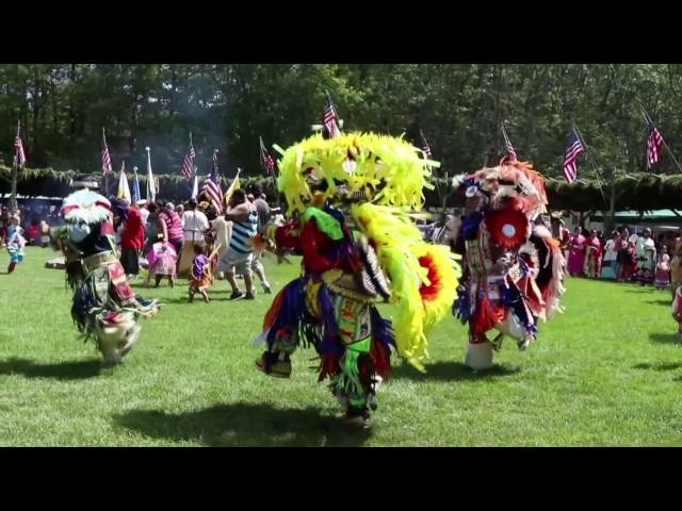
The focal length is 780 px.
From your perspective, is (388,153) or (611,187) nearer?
(388,153)

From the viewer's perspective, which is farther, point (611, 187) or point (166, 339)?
point (611, 187)

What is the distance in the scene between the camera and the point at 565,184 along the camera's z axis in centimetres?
2745

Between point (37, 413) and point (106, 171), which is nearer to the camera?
point (37, 413)

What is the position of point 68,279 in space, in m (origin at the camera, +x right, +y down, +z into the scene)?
(-2.55, 0.22, 7.30)

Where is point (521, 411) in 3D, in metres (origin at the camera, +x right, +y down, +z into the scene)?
(1.43, 1.24, 6.18)

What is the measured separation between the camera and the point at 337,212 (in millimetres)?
5328

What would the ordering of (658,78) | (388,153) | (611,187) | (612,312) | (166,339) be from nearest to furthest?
(388,153), (166,339), (612,312), (611,187), (658,78)

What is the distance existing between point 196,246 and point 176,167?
1313 inches

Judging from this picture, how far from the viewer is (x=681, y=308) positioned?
8172 millimetres

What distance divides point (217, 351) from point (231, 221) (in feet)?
16.6

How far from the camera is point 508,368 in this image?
25.3 feet

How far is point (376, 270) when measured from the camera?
17.3ft

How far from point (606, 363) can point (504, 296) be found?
1644 millimetres

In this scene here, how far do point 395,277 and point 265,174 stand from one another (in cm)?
4004

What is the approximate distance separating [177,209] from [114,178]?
1633 cm

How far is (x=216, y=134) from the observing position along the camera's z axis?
155ft

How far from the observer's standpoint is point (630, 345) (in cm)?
926

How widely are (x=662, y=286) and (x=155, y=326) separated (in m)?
13.0

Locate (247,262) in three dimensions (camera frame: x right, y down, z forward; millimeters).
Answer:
(-1474, 109, 12305)

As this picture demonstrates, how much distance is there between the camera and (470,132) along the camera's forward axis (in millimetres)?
41344

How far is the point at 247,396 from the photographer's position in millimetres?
6395

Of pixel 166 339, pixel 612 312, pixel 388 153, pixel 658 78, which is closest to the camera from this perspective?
pixel 388 153
